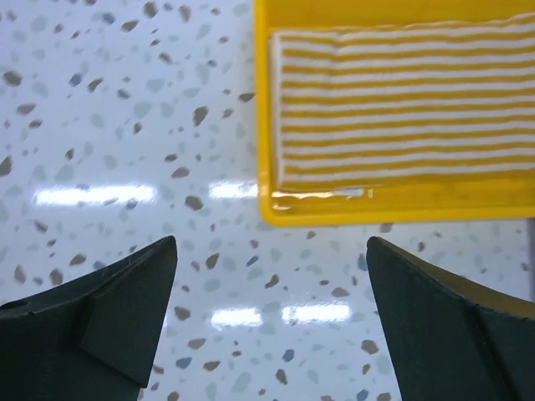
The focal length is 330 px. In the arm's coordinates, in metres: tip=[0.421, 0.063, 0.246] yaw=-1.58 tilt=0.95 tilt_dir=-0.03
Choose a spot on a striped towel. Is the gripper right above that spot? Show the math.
Striped towel: pixel (422, 102)
Spot straight below the gripper: (265, 236)
Error right in the image ≈ 0.179 m
Error up in the image ≈ 0.154 m
Image right, in the arm's axes = (cos(yaw), sin(yaw)) = (cos(-1.58), sin(-1.58)) = (-0.009, -1.000)
Image up, in the arm's axes = (-sin(yaw), cos(yaw)) = (1.000, -0.009)
Move = error right × image right + error up × image up = 0.179 × (-0.009, -1.000) + 0.154 × (1.000, -0.009) = (0.152, -0.180) m
New position = tip + move = (0.421, 0.063) + (0.152, -0.180) = (0.573, -0.117) m
Distance to move = √(0.152² + (-0.180)²) = 0.236 m
Lined up (within 0.02 m)? 0.236 ≥ 0.02, so no
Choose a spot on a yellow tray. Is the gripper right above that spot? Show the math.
Yellow tray: pixel (500, 196)
Spot straight below the gripper: (265, 236)
Error right in the image ≈ 0.285 m
Error up in the image ≈ 0.049 m
Image right, in the arm's axes = (cos(yaw), sin(yaw)) = (cos(-1.58), sin(-1.58)) = (-0.009, -1.000)
Image up, in the arm's axes = (-sin(yaw), cos(yaw)) = (1.000, -0.009)
Move = error right × image right + error up × image up = 0.285 × (-0.009, -1.000) + 0.049 × (1.000, -0.009) = (0.046, -0.285) m
New position = tip + move = (0.421, 0.063) + (0.046, -0.285) = (0.467, -0.222) m
Distance to move = √(0.046² + (-0.285)²) = 0.289 m
Lined up (within 0.02 m)? 0.289 ≥ 0.02, so no
